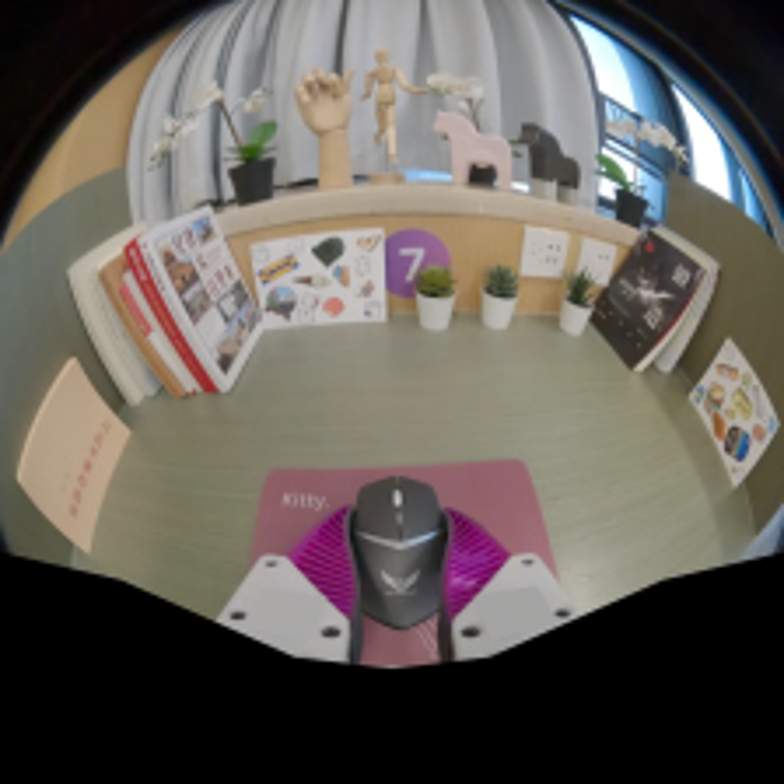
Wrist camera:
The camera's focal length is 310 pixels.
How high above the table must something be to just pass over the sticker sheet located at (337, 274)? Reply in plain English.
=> It reaches 139 millimetres.
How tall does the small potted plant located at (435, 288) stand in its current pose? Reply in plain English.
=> It stands 88 millimetres high.
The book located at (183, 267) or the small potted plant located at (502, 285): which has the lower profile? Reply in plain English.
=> It's the small potted plant.
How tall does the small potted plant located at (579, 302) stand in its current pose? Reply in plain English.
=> I'd say 102 millimetres.
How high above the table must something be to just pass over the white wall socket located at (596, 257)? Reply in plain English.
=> It reaches 153 millimetres.
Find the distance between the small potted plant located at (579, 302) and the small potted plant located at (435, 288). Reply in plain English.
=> Somewhere around 261 millimetres.
